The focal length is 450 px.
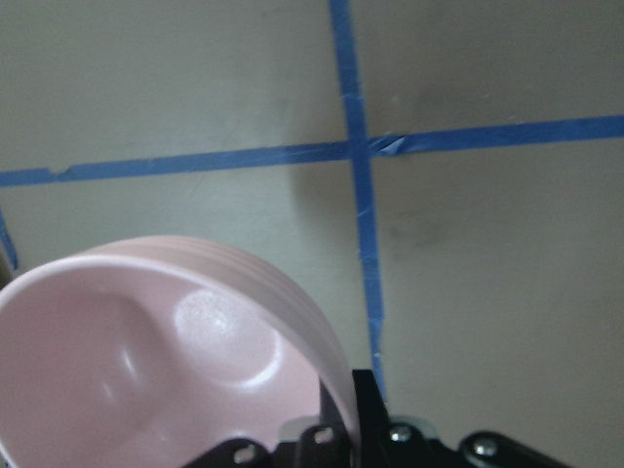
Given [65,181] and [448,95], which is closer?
[448,95]

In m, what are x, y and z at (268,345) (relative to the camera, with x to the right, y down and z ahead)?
(-0.016, 0.040, 0.166)

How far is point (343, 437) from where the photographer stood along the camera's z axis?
11.5cm

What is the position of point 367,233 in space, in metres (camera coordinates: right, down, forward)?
(0.029, -0.001, 0.244)

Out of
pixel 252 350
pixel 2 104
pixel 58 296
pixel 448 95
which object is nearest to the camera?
pixel 58 296

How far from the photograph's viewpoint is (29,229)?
295mm

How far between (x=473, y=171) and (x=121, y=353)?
173mm

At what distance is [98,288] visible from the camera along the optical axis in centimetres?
14.8

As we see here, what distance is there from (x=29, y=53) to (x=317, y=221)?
0.598 feet

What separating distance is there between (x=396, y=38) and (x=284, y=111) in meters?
0.063

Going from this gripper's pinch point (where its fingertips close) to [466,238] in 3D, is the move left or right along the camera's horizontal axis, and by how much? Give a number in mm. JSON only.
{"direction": "right", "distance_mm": 66}

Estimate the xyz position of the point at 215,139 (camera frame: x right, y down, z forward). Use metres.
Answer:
(-0.052, -0.051, 0.242)

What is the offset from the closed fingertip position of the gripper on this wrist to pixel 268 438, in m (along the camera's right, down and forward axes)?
(-0.029, 0.018, 0.010)

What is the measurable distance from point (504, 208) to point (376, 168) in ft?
0.215

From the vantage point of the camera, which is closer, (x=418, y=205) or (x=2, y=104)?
(x=418, y=205)

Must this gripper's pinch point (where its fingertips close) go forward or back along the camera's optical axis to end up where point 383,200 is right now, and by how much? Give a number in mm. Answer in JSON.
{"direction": "forward", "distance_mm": 74}

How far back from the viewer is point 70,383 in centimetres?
14.9

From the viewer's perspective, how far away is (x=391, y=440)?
111mm

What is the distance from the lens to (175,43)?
0.226 meters

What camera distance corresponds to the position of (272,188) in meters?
0.246

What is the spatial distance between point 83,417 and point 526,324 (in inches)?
8.36

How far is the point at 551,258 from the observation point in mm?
226

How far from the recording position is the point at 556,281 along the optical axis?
0.753ft

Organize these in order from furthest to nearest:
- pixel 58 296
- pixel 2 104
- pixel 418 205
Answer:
pixel 2 104 > pixel 418 205 > pixel 58 296

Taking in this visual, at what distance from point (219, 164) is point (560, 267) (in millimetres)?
184

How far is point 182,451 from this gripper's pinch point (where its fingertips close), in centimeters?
6.5

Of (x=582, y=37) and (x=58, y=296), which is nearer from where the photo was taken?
(x=58, y=296)
